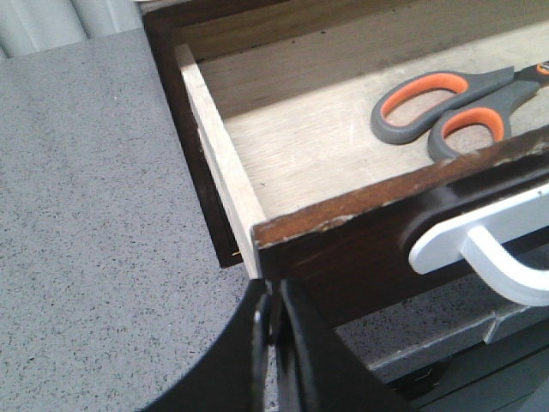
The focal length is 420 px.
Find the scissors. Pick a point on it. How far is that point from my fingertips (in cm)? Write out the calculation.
Where the fingertips would meet: at (273, 309), depth: about 11.6 cm
Scissors: at (486, 98), depth: about 26.0 cm
Forward = object depth - fingertip depth = 26.0 - 11.6 = 14.4 cm
Right of the fingertips: about 13.0 cm
Down from the fingertips: about -8.8 cm
Distance = sqrt(forward^2 + right^2 + down^2) = sqrt(14.4^2 + 13.0^2 + (-8.8)^2) = 21.3 cm
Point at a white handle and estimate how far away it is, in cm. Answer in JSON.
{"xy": [523, 283], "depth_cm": 13.8}
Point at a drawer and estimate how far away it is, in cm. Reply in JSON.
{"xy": [273, 83], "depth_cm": 26.4}
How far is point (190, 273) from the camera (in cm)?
34.5
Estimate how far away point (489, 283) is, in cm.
15.1
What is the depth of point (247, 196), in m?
0.15
